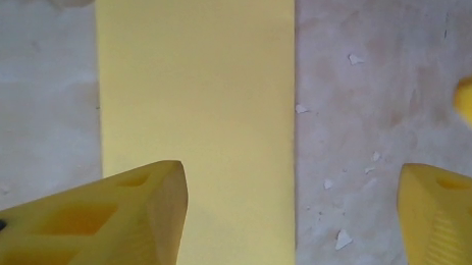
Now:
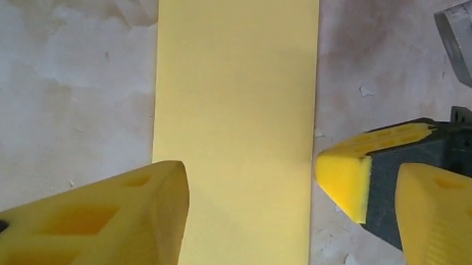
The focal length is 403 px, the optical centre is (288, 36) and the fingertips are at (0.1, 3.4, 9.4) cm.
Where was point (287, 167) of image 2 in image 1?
[265, 149]
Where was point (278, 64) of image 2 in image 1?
[248, 38]
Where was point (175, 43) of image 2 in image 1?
[119, 24]
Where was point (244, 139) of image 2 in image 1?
[211, 123]
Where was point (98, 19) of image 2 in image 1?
[18, 3]
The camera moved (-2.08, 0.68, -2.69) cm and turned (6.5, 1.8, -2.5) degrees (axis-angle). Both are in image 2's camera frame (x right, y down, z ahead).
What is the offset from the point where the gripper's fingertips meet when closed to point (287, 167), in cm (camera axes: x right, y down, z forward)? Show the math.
Match in image 1: (265, 149)
Lens distortion: small
Without the rotation = (265, 149) rotated by (-6.5, -1.8, 2.5) degrees = (245, 199)
Parallax in x = 245 − 287 = -42 px
Pixels from centre = 245 − 288 = -43 px
Depth = (focal length × move right − pixels from centre × move ahead) ÷ parallax = (403 × (-2.08) − (-43) × (-2.69)) ÷ (-42) = (-838.24 − 115.67) ÷ (-42) = -953.91 ÷ (-42) = 22.7 cm
Right of the camera = (x − centre x) × depth ÷ focal length = (287 − 288) × 22.7 ÷ 403 = -0.1 cm
Down from the camera = (y − centre y) × depth ÷ focal length = (167 − 36) × 22.7 ÷ 403 = 7.4 cm
Offset = (right, down, depth) − fingertips = (-0.1, 7.4, 22.7) − (0.1, 3.4, 9.4) = (-0.2, 4.0, 13.3) cm
Would closing now pinch that exact spot? no
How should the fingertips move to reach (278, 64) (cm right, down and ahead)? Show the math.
Match in image 1: (248, 38)
Lens distortion: small
Without the rotation = (248, 38) rotated by (-6.5, -1.8, 2.5) degrees = (234, 82)
Parallax in x = 234 − 278 = -44 px
Pixels from centre = 234 − 288 = -54 px
Depth = (focal length × move right − pixels from centre × move ahead) ÷ parallax = (403 × (-2.08) − (-54) × (-2.69)) ÷ (-44) = (-838.24 − 145.26) ÷ (-44) = -983.5 ÷ (-44) = 22.4 cm
Right of the camera = (x − centre x) × depth ÷ focal length = (278 − 288) × 22.4 ÷ 403 = -0.6 cm
Down from the camera = (y − centre y) × depth ÷ focal length = (64 − 36) × 22.4 ÷ 403 = 1.6 cm
Offset = (right, down, depth) − fingertips = (-0.6, 1.6, 22.4) − (0.1, 3.4, 9.4) = (-0.7, -1.8, 13.0) cm
Would closing now pinch that exact spot? no
